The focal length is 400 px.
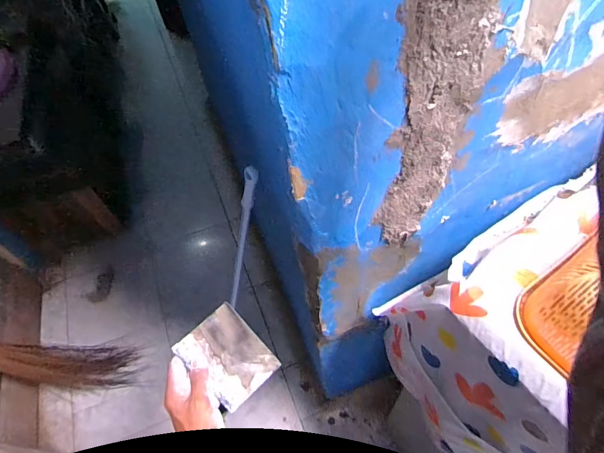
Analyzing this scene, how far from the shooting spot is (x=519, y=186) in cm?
68.7

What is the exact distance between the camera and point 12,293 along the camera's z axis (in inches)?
65.68

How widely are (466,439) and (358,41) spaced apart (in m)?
0.684

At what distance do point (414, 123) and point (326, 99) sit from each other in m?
0.123

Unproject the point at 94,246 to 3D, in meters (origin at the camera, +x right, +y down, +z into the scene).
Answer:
(-1.014, 0.098, 1.986)

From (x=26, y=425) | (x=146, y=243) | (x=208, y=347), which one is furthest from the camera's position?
(x=146, y=243)

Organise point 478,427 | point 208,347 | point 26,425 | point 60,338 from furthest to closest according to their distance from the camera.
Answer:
1. point 60,338
2. point 26,425
3. point 478,427
4. point 208,347

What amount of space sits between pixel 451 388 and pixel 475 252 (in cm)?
22.4

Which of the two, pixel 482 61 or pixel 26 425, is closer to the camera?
pixel 482 61

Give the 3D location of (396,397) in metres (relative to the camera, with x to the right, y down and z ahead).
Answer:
(0.349, 0.631, 1.454)

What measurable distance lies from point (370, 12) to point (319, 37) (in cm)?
4.6

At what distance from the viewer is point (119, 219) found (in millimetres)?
2014

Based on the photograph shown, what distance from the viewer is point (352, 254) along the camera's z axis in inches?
23.80

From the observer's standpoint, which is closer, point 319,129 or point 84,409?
point 319,129

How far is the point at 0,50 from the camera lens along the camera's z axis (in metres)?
1.572

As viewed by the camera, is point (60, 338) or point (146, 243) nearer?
point (60, 338)

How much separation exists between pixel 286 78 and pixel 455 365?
49.9 centimetres

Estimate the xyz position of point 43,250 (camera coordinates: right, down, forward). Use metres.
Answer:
(-1.207, 0.114, 1.905)

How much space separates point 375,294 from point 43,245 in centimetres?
176.0

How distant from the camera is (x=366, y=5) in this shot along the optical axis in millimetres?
299

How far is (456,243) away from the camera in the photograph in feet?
2.440

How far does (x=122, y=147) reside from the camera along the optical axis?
1.981 meters

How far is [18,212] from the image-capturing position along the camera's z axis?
1.818m
